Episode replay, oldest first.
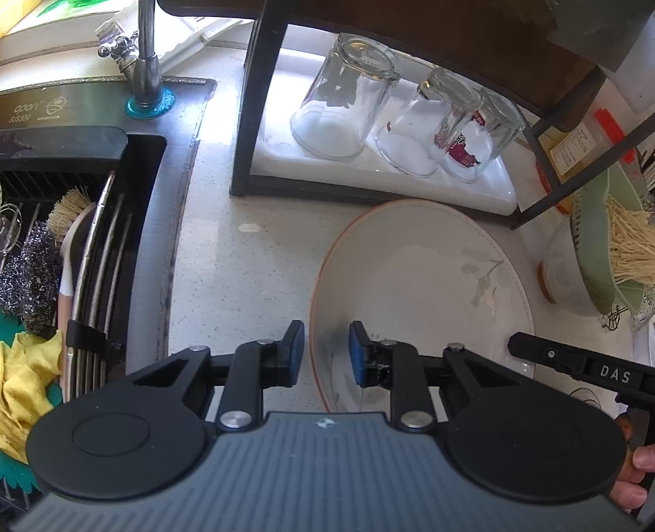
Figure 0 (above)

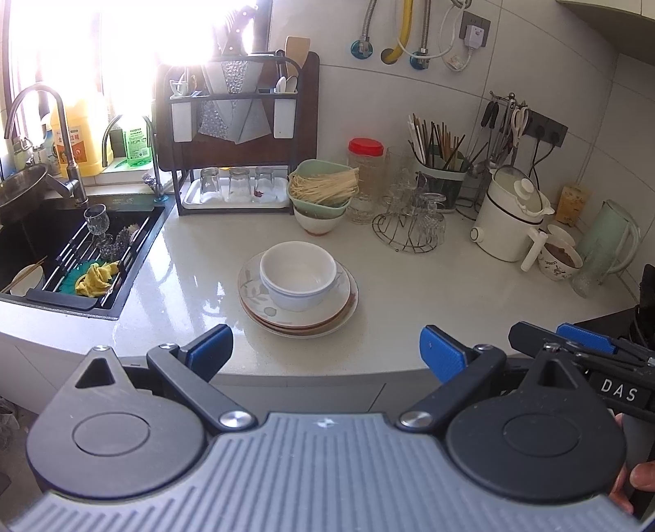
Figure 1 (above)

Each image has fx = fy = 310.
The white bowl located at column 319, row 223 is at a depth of 64.3cm.
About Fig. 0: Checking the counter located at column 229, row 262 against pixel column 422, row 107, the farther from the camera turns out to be pixel column 422, row 107.
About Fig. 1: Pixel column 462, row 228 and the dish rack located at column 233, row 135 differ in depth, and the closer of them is the dish rack located at column 233, row 135.
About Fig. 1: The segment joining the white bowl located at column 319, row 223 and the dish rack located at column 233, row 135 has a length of 27.7cm.
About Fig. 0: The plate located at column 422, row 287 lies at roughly 21.0cm from the camera.
